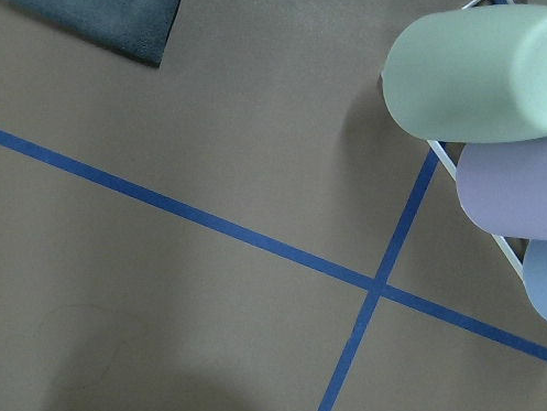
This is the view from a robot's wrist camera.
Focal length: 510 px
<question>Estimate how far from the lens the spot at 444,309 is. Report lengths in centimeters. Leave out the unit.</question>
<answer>39.6</answer>
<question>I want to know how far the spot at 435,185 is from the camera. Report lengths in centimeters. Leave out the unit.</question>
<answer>39.1</answer>
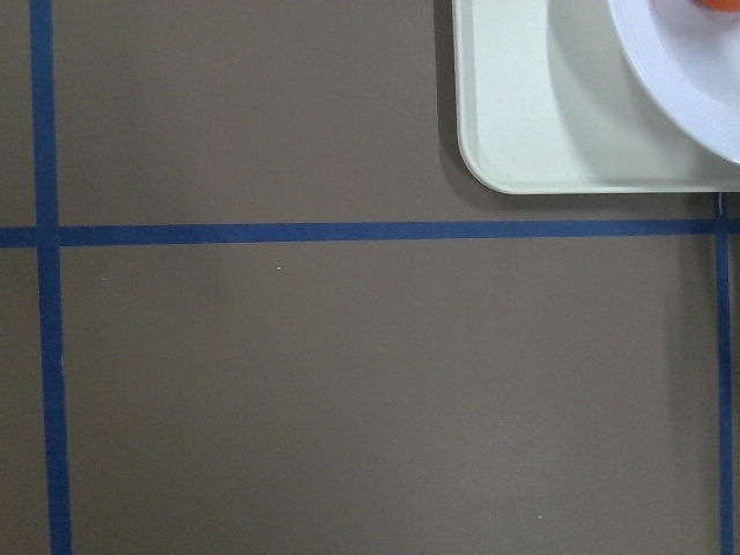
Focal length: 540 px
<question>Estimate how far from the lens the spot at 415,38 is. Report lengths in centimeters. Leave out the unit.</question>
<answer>30.8</answer>
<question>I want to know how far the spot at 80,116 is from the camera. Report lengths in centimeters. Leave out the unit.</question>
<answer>27.2</answer>
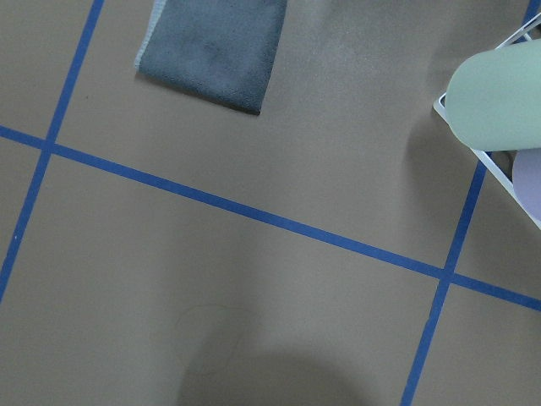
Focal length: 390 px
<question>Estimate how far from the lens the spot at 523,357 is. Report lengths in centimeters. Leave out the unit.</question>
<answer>36.2</answer>
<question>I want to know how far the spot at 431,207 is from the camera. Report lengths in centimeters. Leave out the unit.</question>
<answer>36.6</answer>
